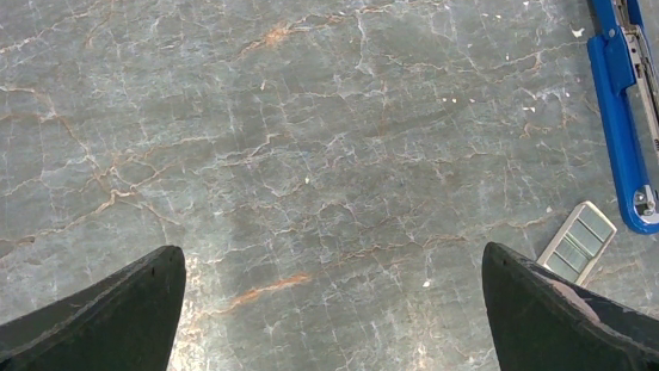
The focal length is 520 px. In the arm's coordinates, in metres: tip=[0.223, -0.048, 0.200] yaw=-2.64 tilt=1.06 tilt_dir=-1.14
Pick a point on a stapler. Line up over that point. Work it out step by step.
Stapler: at (617, 118)
Going straight down, the gripper lands at: (294, 271)
Gap right in the image: about 0.233 m
Gap up in the image: about 0.109 m
Image right, in the arm's axes = (cos(yaw), sin(yaw)) = (cos(-2.64), sin(-2.64)) = (-0.877, -0.481)
Image up, in the arm's axes = (-sin(yaw), cos(yaw)) = (0.481, -0.877)
Move = gap right * image right + gap up * image up = 0.233 * (-0.877, -0.481) + 0.109 * (0.481, -0.877) = (-0.152, -0.208) m
New position = tip + move = (0.223, -0.048) + (-0.152, -0.208) = (0.071, -0.256) m
Length of the move = sqrt((-0.152)^2 + (-0.208)^2) = 0.258 m
Already lined up (within 0.02 m)? 0.258 >= 0.02, so no
